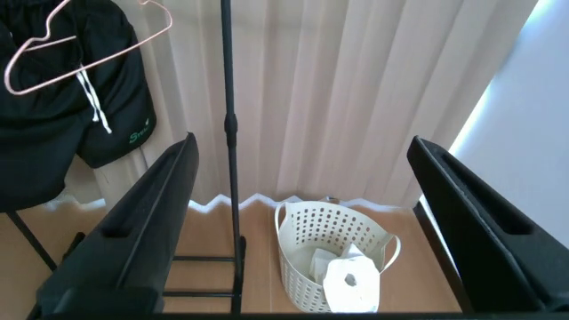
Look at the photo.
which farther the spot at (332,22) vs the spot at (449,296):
The spot at (449,296).
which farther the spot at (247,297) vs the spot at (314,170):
The spot at (314,170).
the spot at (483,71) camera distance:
1121 millimeters.
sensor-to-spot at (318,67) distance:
1109 millimeters.
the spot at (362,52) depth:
1061 millimeters.
